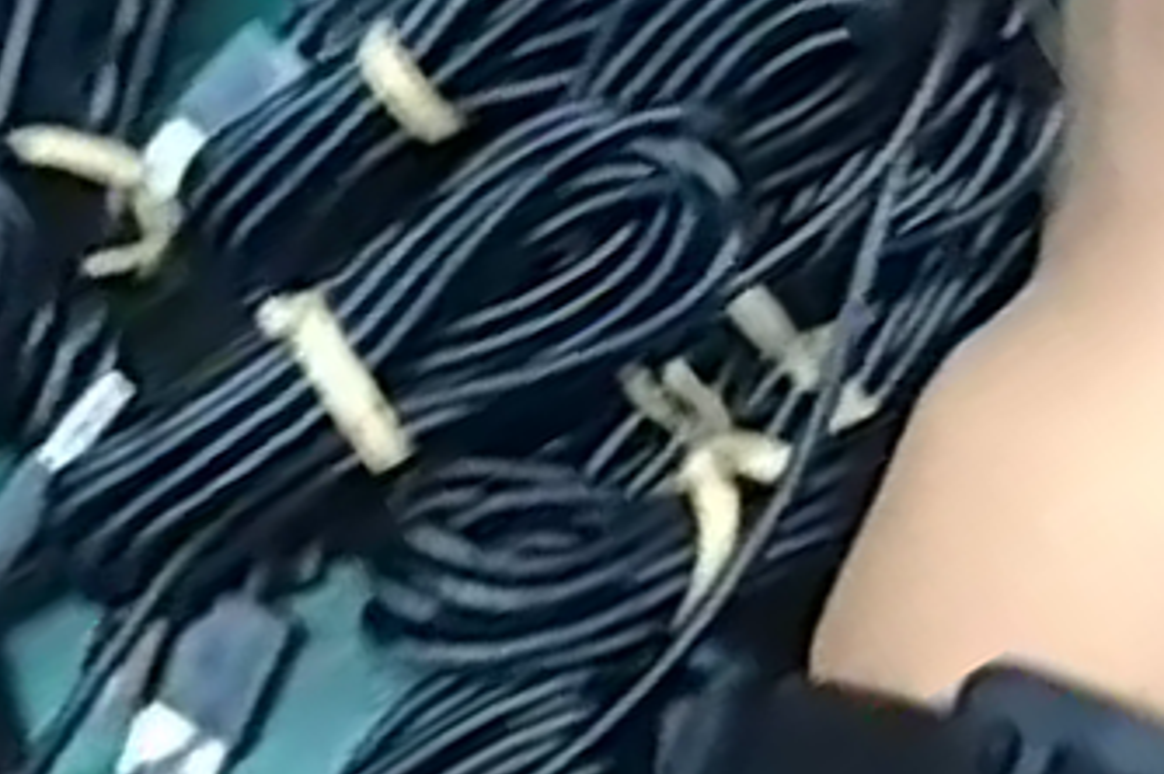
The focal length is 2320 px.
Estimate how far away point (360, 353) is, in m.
0.26
